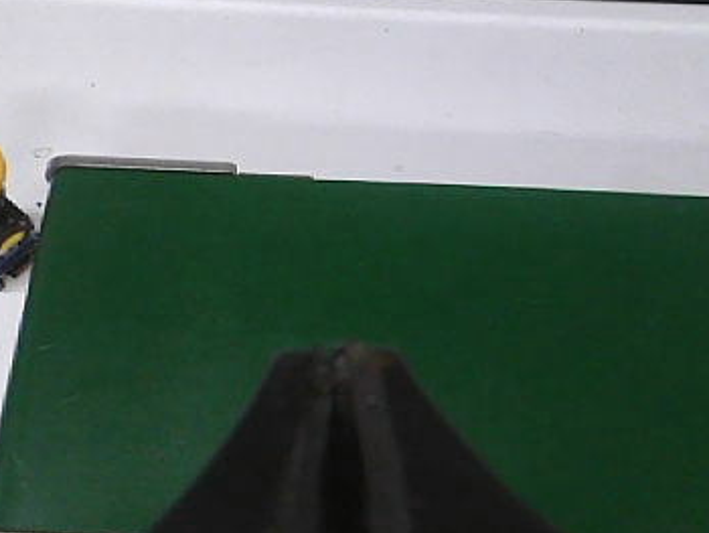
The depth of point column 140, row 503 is 0.355m.
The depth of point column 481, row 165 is 0.503m.
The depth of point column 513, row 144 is 0.509m.
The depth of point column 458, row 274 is 0.400m.
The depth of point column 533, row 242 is 0.408m.
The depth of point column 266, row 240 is 0.403m.
